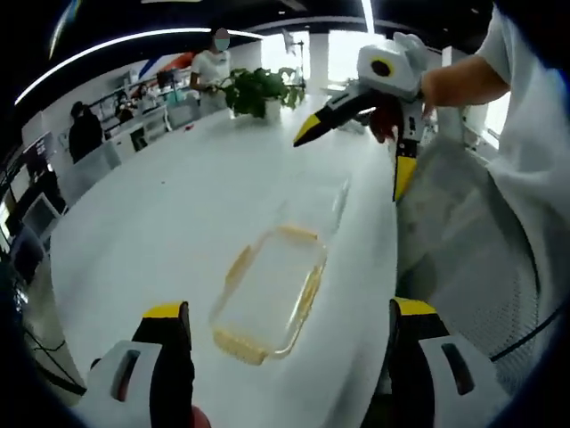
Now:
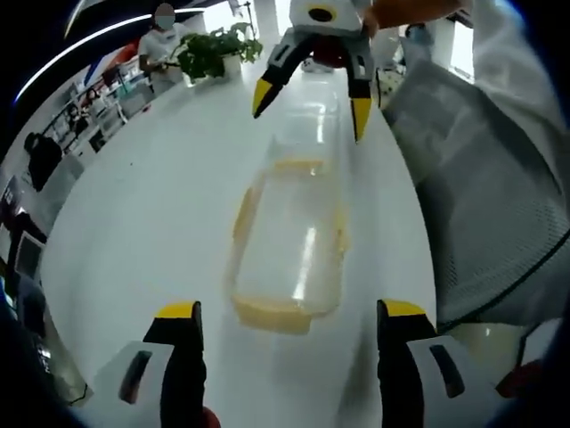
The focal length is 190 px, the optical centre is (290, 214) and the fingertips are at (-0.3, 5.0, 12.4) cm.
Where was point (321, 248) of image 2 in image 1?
[292, 307]
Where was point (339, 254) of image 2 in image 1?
[301, 316]
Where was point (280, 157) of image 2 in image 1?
[284, 222]
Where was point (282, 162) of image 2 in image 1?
[284, 227]
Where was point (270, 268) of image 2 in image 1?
[248, 311]
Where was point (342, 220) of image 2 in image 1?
[312, 292]
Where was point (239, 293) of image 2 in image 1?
[219, 322]
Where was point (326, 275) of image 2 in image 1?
[289, 327]
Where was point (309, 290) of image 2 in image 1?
[272, 334]
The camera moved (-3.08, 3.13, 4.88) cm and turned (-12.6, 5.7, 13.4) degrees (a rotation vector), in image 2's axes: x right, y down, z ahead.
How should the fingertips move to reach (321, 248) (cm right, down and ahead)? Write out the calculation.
Same point in image 1: (292, 307)
Lens distortion: small
Corrected for the turn = (292, 307) rotated by (12.6, -5.7, -13.4) degrees = (289, 259)
Parallax in x = 289 - 321 = -32 px
Pixels from centre = 289 - 290 = -1 px
Depth = (focal length * move right - pixels from centre * move ahead) / parallax = (190 * (-3.08) - (-1) * 4.88) / (-32) = (-585.2 - (-4.88)) / (-32) = -580.32 / (-32) = 18.1 cm
Right of the camera: about 3.1 cm
Down from the camera: about 3.3 cm
Offset = (right, down, depth) - fingertips = (3.1, 3.3, 18.1) - (-0.3, 5.0, 12.4) = (3.4, -1.7, 5.7) cm
Between the fingers? no
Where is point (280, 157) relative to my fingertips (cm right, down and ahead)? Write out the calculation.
Same point in image 1: (284, 222)
Lens distortion: too large to triangulate
Depth by eye: about 27.4 cm
Right of the camera: about -1.5 cm
Down from the camera: about -8.6 cm
Offset = (right, down, depth) - fingertips = (-1.5, -8.6, 27.4) - (-0.3, 5.0, 12.4) = (-1.2, -13.6, 15.0) cm
Between the fingers? no
